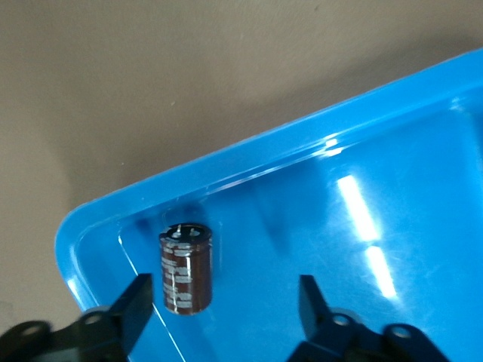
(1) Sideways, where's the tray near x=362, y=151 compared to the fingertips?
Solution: Something like 2.9 in to the right.
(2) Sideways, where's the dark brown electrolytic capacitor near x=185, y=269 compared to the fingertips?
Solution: Something like 0.8 in to the left.
